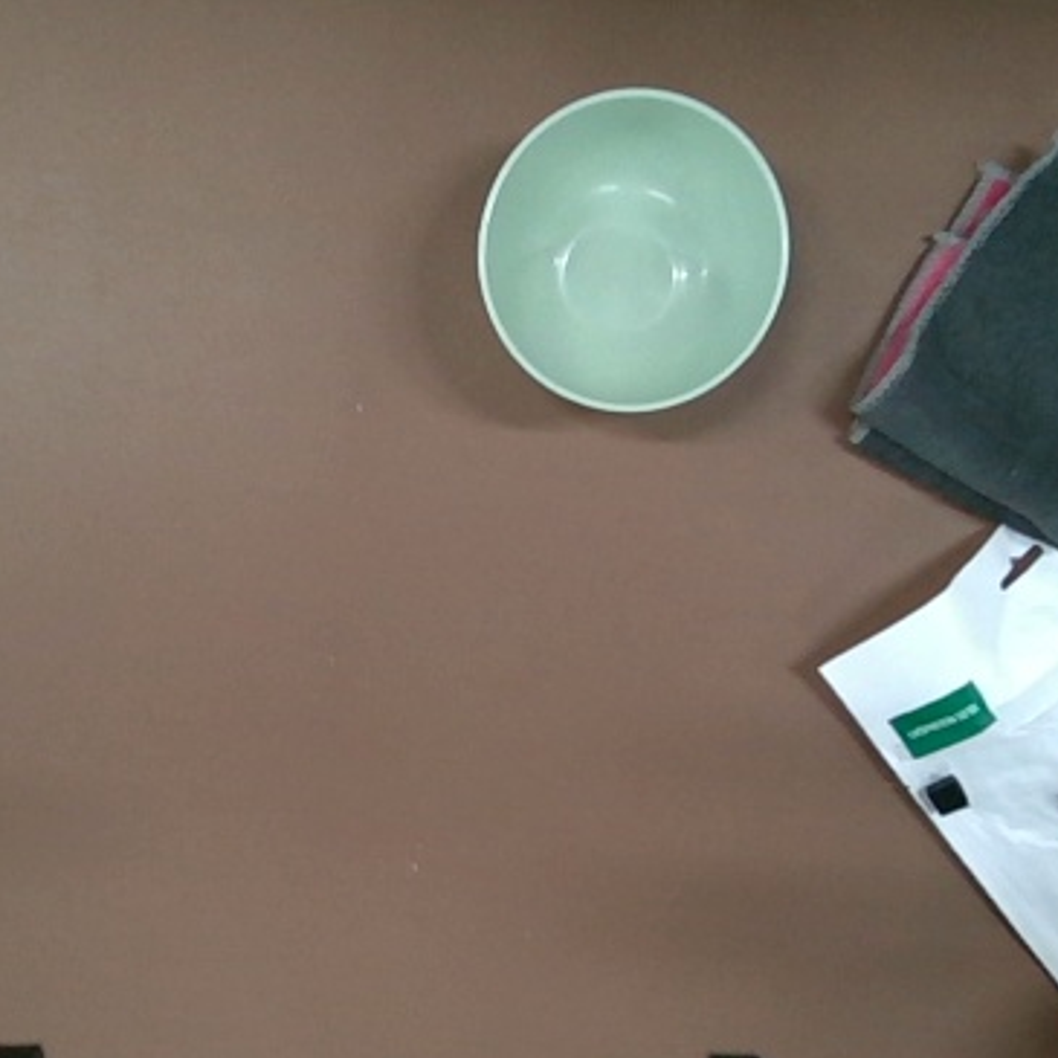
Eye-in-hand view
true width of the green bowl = 12.2 cm.
